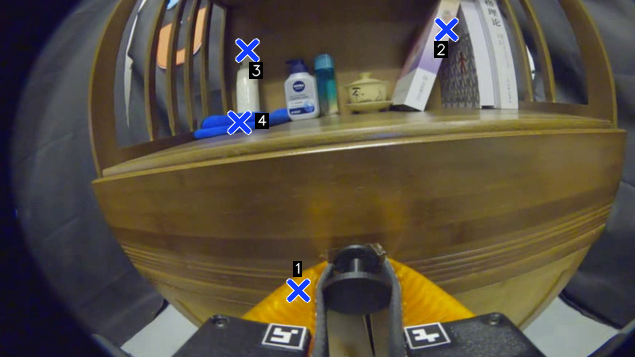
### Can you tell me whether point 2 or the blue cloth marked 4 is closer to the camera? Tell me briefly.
Point 2 is in front.

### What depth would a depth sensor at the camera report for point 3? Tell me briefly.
That's 444 mm.

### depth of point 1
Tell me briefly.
I'd say 105 mm.

